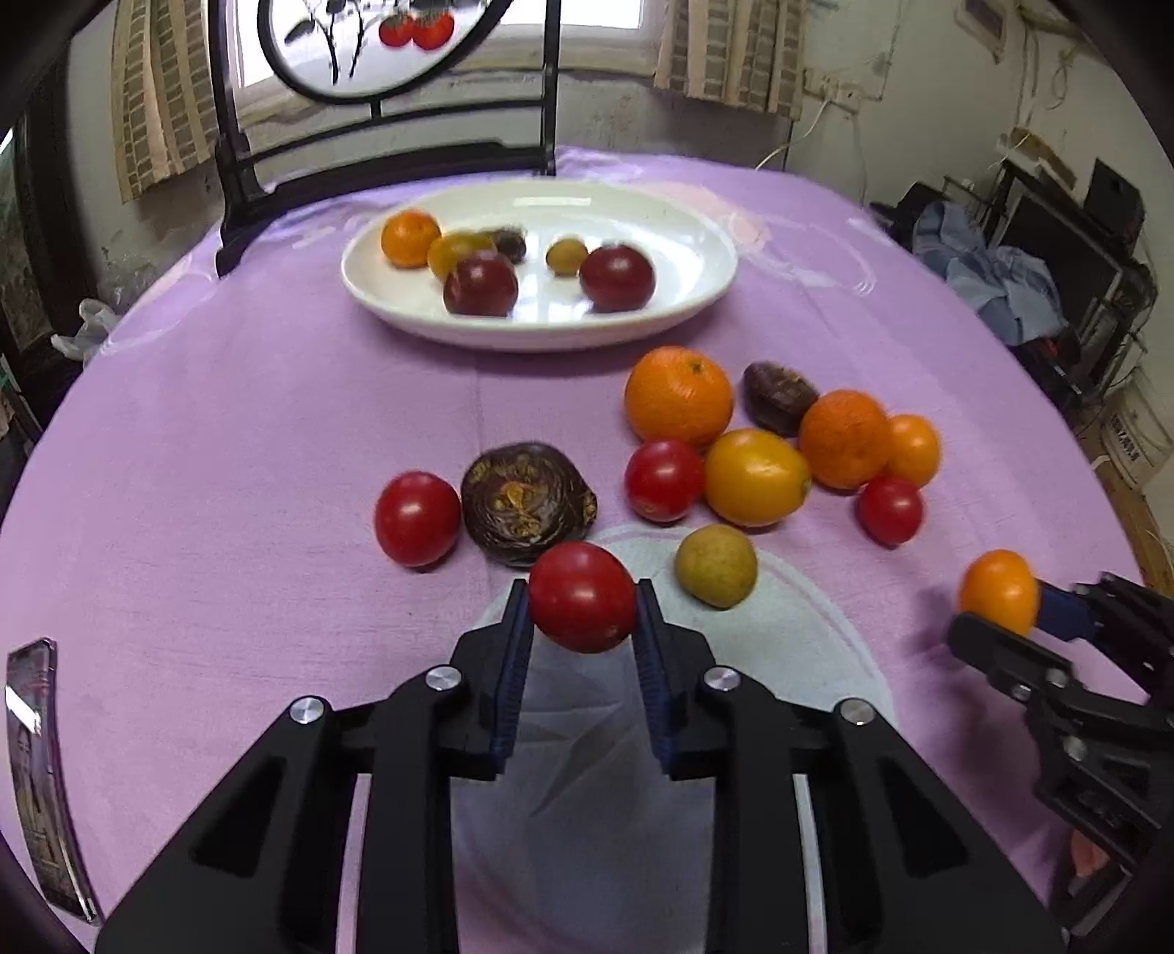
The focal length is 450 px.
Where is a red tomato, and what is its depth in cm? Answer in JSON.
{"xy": [580, 591], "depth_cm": 10.4}
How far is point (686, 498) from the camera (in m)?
0.157
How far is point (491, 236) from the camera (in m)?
0.257
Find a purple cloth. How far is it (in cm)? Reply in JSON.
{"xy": [197, 558], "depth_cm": 14.2}
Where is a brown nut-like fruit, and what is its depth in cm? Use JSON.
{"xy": [523, 498], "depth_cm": 14.5}
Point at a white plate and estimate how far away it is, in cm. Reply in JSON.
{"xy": [690, 249], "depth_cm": 28.9}
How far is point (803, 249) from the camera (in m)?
0.330
